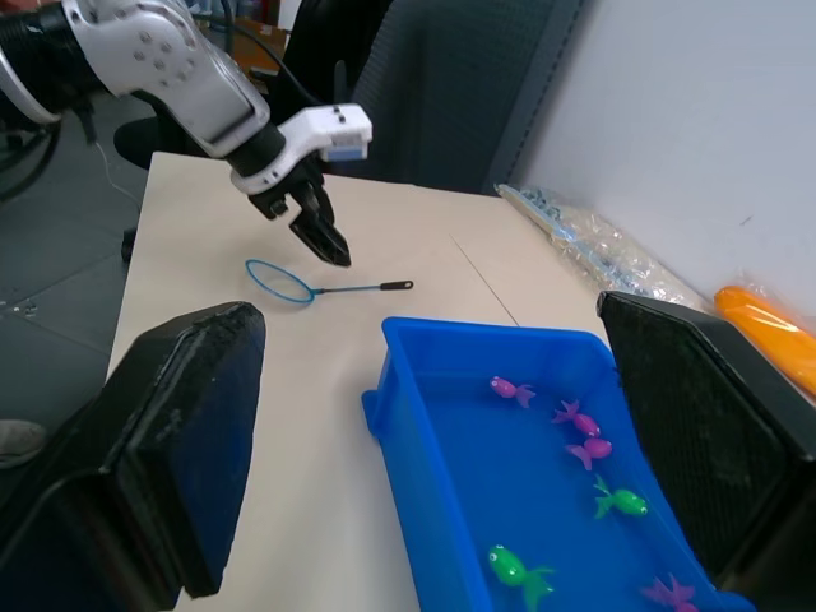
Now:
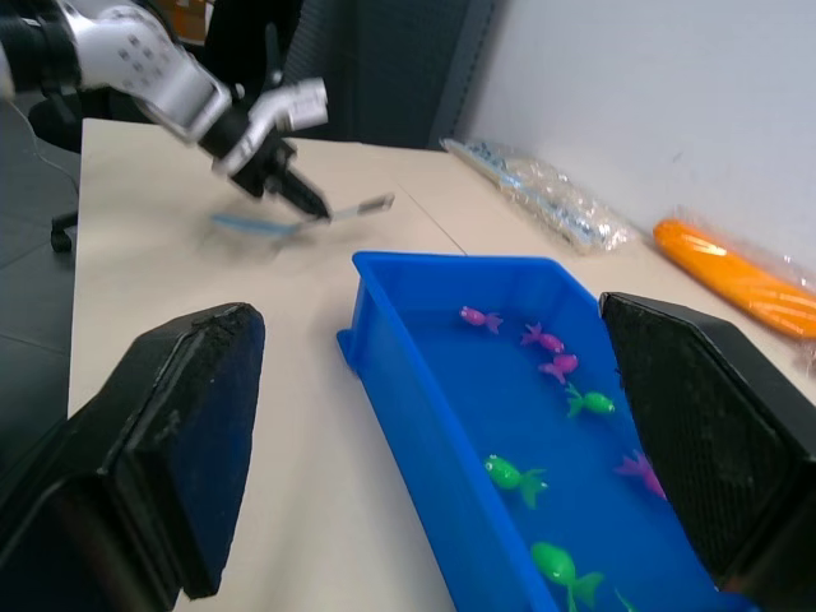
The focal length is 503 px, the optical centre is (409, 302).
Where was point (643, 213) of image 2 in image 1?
[705, 278]
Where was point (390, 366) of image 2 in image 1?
[405, 446]
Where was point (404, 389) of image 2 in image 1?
[416, 475]
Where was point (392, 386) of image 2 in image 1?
[405, 467]
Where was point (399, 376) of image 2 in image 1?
[412, 460]
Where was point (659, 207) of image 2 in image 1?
[722, 272]
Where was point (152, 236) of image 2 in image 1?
[196, 276]
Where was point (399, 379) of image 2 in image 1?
[412, 462]
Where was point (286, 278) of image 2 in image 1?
[319, 329]
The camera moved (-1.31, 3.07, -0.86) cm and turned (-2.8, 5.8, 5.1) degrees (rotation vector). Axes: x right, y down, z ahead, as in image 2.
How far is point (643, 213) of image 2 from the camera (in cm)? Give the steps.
Match in image 1: (705, 278)
Lens distortion: small
With the camera's turn undone = (705, 278) rotated by (2.8, -5.8, -5.1) degrees = (637, 232)
Shift in y = 232 - 213 = 19 px
Pixels from centre = 232 - 302 = -70 px
Depth = (focal length * move down - pixels from centre * move ahead) / shift = (503 * 3.07 - (-70) * (-0.86)) / 19 = (1544.21 - 60.2) / 19 = 1484.01 / 19 = 78.1 cm
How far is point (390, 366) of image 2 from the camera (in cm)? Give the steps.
Match in image 1: (405, 446)
Lens distortion: small
With the camera's turn undone = (405, 446) rotated by (2.8, -5.8, -5.1) degrees = (366, 422)
Shift in y = 422 - 366 = 56 px
Pixels from centre = 422 - 302 = 120 px
Depth = (focal length * move down - pixels from centre * move ahead) / shift = (503 * 3.07 - 120 * (-0.86)) / 56 = (1544.21 - (-103.2)) / 56 = 1647.41 / 56 = 29.4 cm
